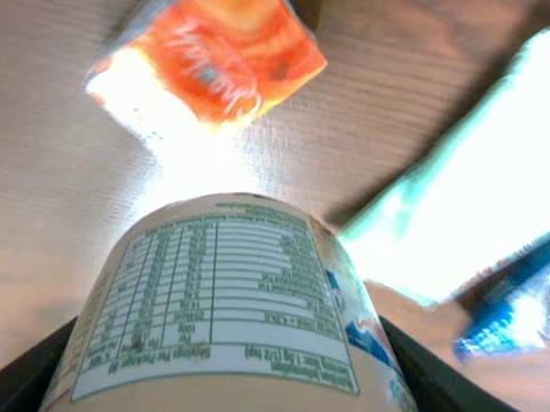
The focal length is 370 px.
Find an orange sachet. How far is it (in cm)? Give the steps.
Location: (210, 58)
Edge pixels: (91, 73), (326, 63)
Span in pixels = sqrt((326 - 91)**2 + (73 - 63)**2) = 235 px
True span ~ 8.3 cm
Distance = focal length * true span / span in pixels = 370 * 8.3 / 235 = 13.1 cm
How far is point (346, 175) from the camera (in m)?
0.190
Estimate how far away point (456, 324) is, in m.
0.254
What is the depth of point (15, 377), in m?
0.064
